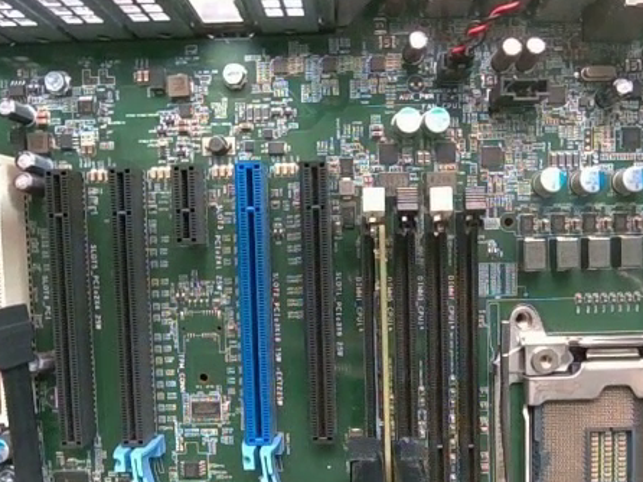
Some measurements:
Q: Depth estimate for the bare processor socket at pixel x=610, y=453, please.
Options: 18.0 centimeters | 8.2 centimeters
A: 18.0 centimeters
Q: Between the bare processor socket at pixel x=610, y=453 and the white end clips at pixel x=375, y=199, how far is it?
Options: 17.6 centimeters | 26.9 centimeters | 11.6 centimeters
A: 11.6 centimeters
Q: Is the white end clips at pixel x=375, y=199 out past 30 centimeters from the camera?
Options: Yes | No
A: No
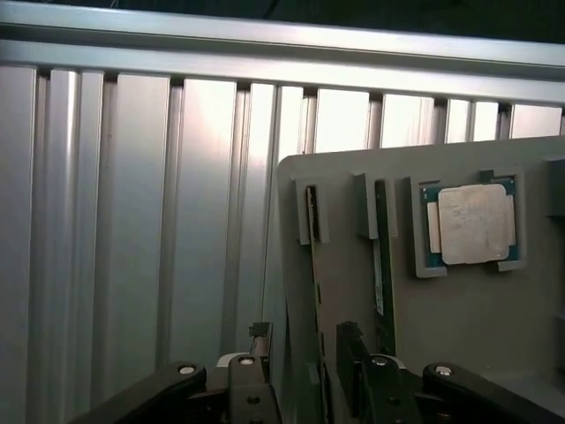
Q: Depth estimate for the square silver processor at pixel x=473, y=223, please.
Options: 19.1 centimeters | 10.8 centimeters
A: 19.1 centimeters
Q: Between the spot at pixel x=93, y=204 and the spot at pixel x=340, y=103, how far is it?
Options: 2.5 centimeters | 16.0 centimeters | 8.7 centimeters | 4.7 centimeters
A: 16.0 centimeters
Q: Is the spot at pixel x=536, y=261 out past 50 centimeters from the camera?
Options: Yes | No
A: No
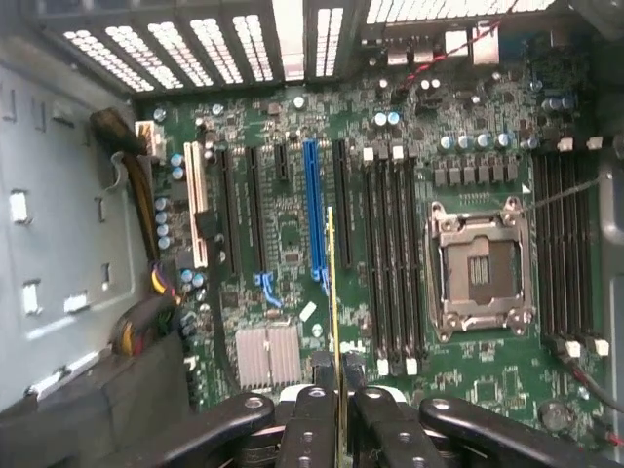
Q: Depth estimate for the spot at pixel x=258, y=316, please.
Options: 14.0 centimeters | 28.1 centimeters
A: 28.1 centimeters
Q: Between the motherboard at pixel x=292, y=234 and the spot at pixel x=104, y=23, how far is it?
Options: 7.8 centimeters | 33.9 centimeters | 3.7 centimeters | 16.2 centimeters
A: 16.2 centimeters
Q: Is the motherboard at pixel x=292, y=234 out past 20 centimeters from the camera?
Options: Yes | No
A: Yes
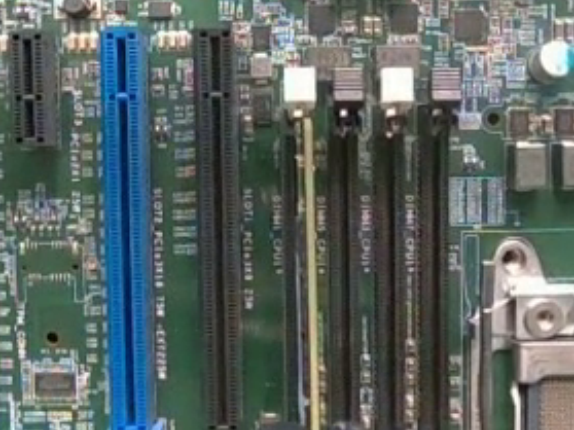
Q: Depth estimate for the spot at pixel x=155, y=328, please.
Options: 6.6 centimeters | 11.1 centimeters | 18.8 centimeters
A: 18.8 centimeters
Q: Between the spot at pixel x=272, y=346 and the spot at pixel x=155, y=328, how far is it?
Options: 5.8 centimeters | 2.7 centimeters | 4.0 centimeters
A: 2.7 centimeters
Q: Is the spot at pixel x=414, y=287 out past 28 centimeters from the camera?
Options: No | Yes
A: No
